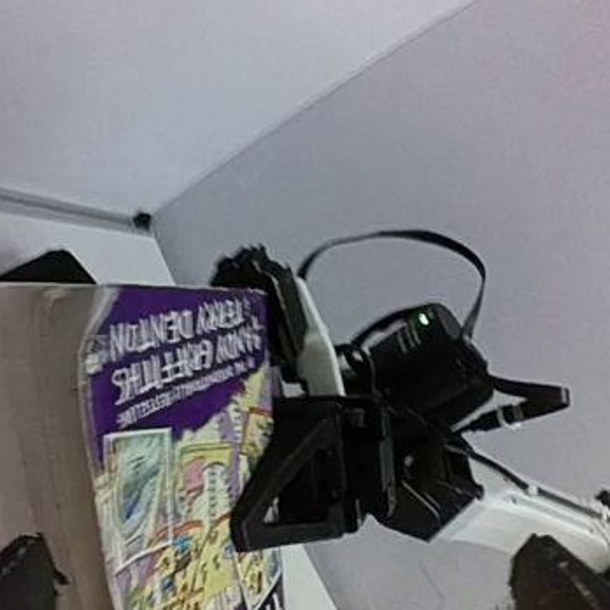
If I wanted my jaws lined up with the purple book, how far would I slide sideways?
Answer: Left: 3.7 cm
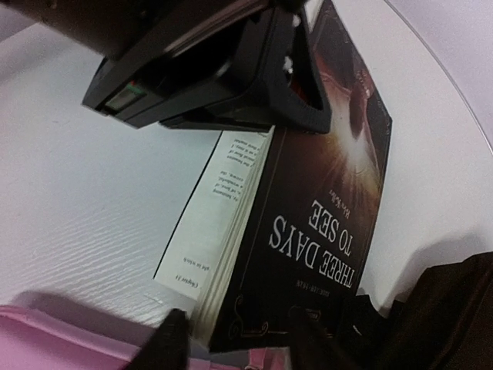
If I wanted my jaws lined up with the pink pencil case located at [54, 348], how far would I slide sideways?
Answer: Left: 12.6 cm
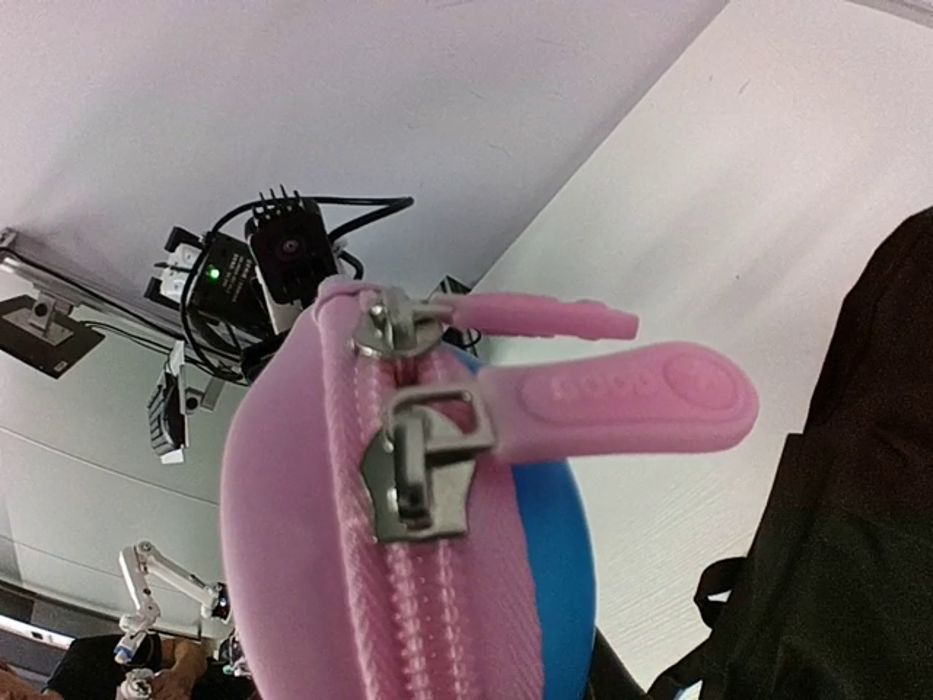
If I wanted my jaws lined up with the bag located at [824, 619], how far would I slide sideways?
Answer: Right: 18.9 cm
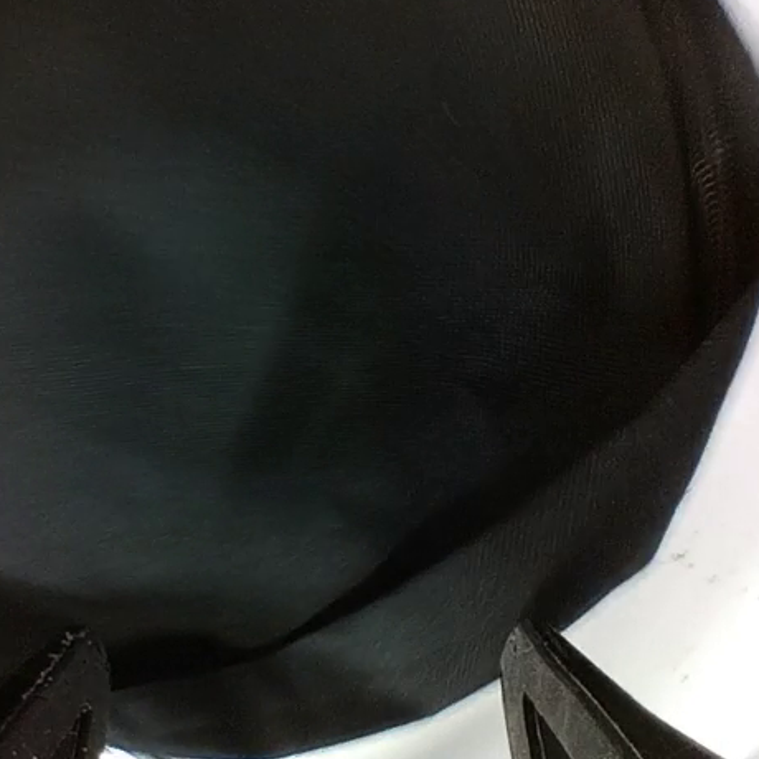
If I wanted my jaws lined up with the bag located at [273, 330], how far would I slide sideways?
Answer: Left: 1.2 cm
